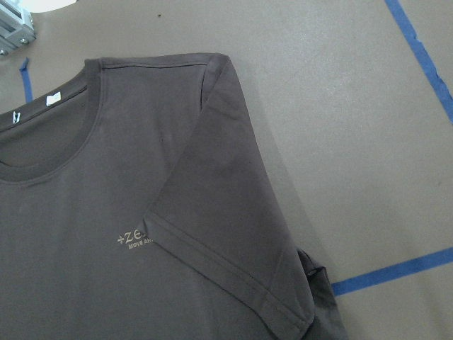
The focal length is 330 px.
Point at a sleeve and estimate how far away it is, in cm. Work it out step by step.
Pixel: (214, 215)
Edges: (148, 235), (273, 191)
Size in the image = √((273 − 148)² + (235 − 191)²) = 133 px
Physical size ≈ 12.6 cm
Distance = focal length × physical size ÷ size in the image = 330 × 12.6 ÷ 133 = 31.3 cm
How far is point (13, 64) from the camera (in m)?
0.413
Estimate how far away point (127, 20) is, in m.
0.381
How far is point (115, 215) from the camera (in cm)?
32.9
